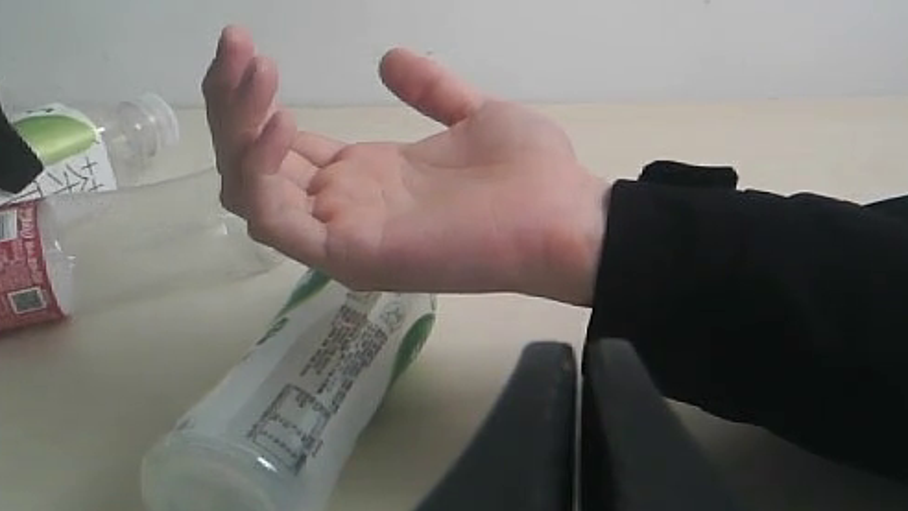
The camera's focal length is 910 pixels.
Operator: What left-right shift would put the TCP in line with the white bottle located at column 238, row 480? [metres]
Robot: 0.111 metres left
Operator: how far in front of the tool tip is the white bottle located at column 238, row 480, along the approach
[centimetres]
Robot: around 14.8 centimetres
